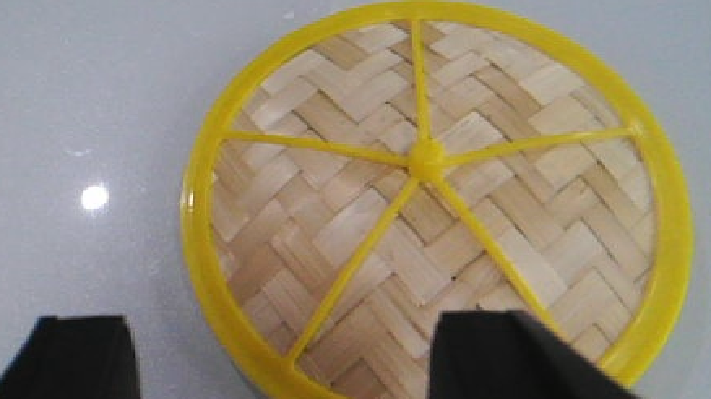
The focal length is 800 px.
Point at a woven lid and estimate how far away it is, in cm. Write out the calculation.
Pixel: (421, 159)
Opposite edges: (202, 306), (660, 130)
Apparent span = √((660 − 202)² + (306 − 130)²) = 491 px
Physical span ≈ 21.7 cm
Distance = focal length × physical span ÷ apparent span = 800 × 21.7 ÷ 491 = 35.4 cm
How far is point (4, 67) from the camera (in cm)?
44.1
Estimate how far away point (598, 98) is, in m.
0.367
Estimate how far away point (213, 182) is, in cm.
36.8
